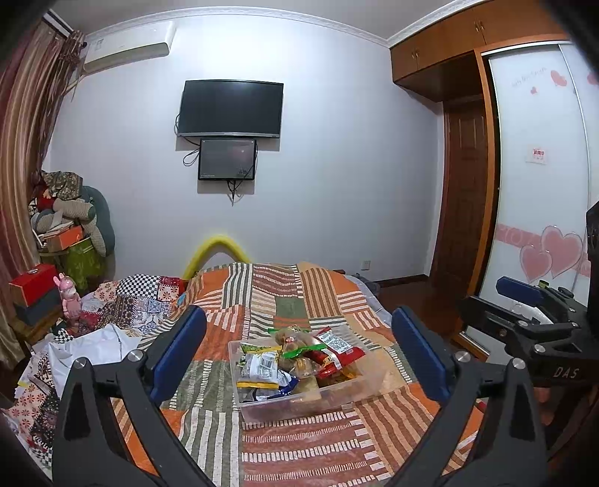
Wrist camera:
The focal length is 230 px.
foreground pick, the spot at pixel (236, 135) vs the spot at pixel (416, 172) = the spot at pixel (236, 135)
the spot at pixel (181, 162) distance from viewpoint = 1.42 metres
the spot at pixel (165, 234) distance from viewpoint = 1.51 metres
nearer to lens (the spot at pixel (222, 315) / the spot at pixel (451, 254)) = the spot at pixel (222, 315)
